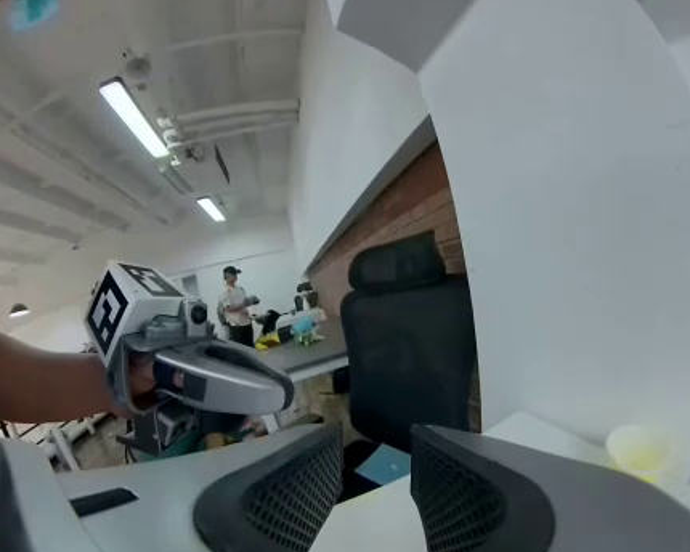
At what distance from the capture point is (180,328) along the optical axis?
0.596ft

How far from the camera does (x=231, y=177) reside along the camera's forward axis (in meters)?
3.281

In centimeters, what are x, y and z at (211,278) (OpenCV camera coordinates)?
(-239.6, 0.3, 409.0)

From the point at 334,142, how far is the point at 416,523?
1444 millimetres

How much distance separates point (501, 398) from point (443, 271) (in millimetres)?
354

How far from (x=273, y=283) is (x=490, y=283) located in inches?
162.79

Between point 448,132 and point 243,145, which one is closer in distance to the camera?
point 448,132

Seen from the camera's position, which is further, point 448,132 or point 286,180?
point 286,180

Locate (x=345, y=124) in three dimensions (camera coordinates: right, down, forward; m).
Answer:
(-0.007, -0.694, 1.029)

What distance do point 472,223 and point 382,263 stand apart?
1.197 feet

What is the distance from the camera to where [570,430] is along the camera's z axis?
0.712ft

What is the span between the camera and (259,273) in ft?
13.728

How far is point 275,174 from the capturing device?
349.4cm

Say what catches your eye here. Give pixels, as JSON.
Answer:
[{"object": "yellow cup", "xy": [639, 448]}]

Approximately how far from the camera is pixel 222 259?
4.148 metres

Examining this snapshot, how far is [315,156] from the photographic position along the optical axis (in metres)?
1.714

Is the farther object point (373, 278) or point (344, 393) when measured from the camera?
point (344, 393)

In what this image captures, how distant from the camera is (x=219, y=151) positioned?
8.366 feet
